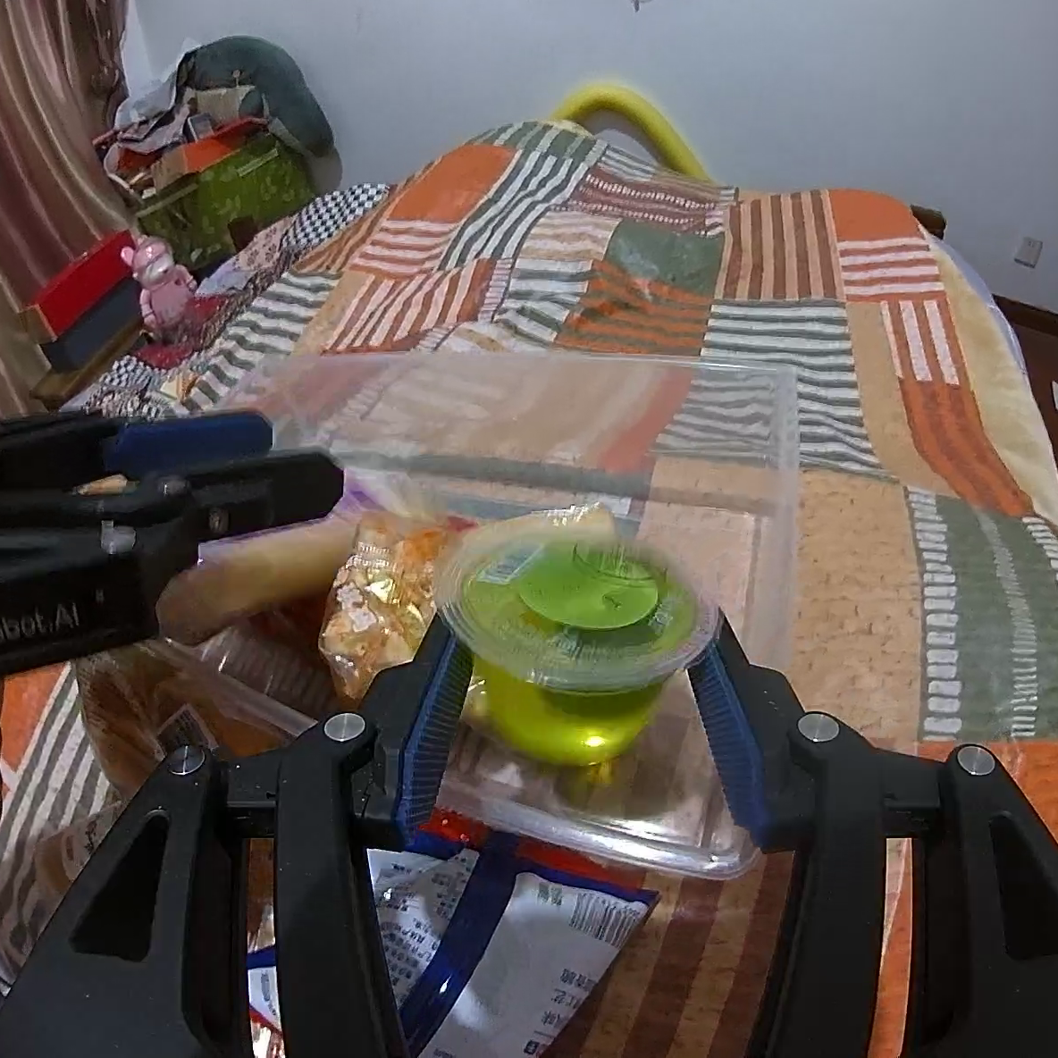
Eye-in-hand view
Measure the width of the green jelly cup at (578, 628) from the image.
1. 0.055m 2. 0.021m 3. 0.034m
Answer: 1
